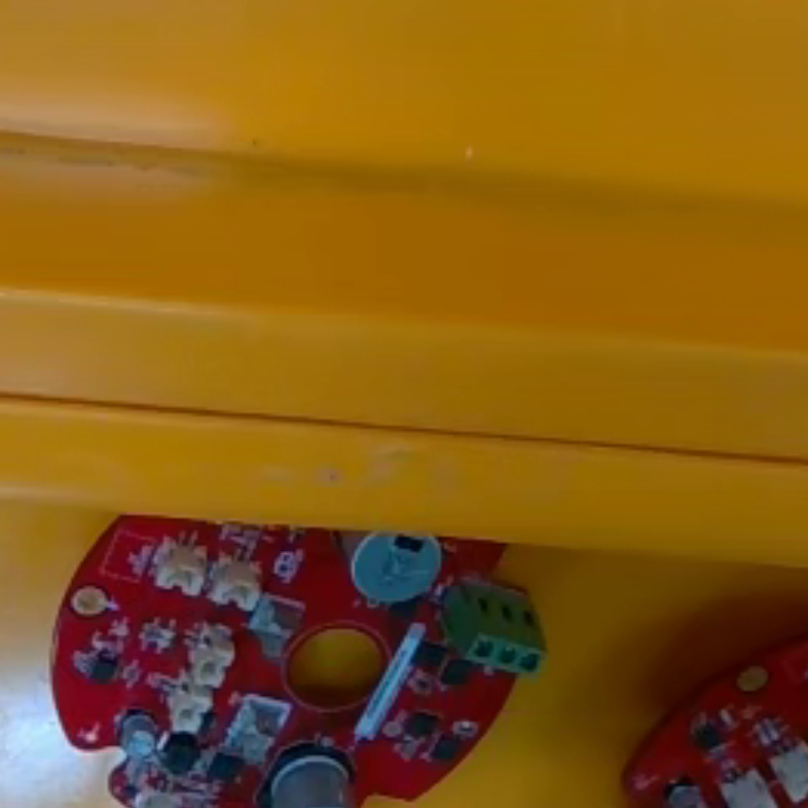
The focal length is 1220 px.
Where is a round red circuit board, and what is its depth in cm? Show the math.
Position in the image: (161, 627)
Edge pixels: (52, 666), (504, 700)
Span in the image = √((504 − 52)² + (700 − 666)²) = 453 px
True span ≈ 8.9 cm
Distance from the camera = focal length × true span / span in the image = 1220 × 8.9 / 453 = 24.0 cm
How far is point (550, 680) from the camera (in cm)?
24.5
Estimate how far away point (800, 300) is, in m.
0.174
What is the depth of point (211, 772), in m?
0.239
